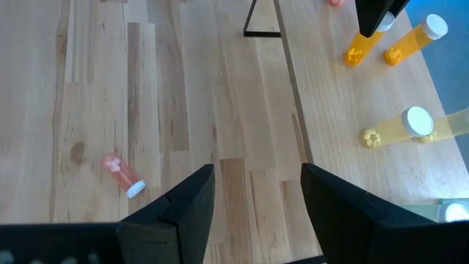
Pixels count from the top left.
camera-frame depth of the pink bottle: 33.0 centimeters
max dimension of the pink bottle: 6.9 centimeters
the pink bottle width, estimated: 2.6 centimeters
